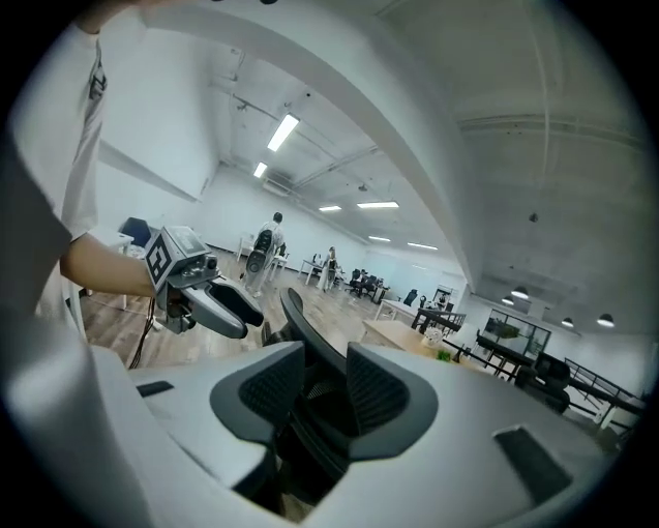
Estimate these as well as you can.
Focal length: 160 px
- does the surface at 416,260 sit closer to the lens than the surface at 266,153 does
- No.
- Is the surface at 361,162 nearer to the point the photo was taken from than the surface at 380,194?
- Yes.
- Out of the surface at 235,311 and the surface at 304,242, which is closer in?
- The surface at 235,311.
- What's the depth to the surface at 265,130 in m?
- 2.49 m.
- distance from the surface at 235,311 to the surface at 304,242 in m?
- 6.10 m.
- Judging from the image, how far is the surface at 416,260 from the surface at 361,162 in m?
- 4.25 m.
- Could you tell me how far apart the surface at 380,194 and the surface at 266,153 really are in m?
- 3.30 m.
